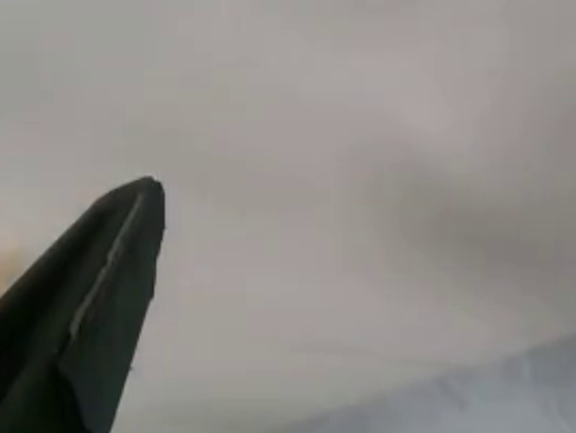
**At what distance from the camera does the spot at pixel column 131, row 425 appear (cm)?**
Approx. 68.8 cm.

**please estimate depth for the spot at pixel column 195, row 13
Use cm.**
Approx. 18.9 cm.

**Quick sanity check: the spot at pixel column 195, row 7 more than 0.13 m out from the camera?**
Yes.

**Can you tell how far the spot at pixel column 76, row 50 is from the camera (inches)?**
Approx. 7.8 in.

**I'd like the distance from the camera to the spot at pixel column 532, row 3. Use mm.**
Approx. 190 mm.

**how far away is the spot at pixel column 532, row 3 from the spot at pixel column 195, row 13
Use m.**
Approx. 0.093 m.

